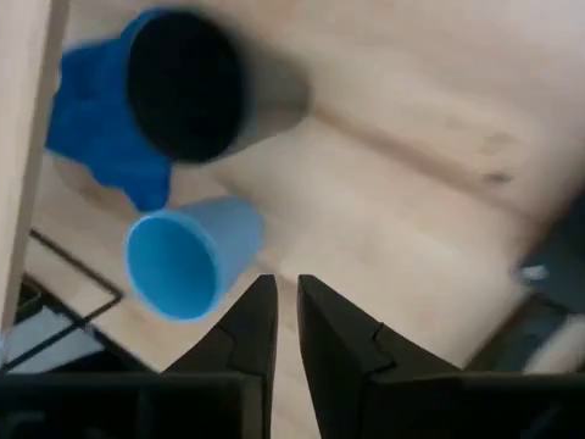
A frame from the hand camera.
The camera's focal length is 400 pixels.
pixel (280,174) depth value (metres): 0.325
camera-to-pixel (4,62) distance (metres): 0.201
pixel (361,64) depth beyond the black cup at (187,88) (metres): 0.049
pixel (411,270) z-depth (metres): 0.313
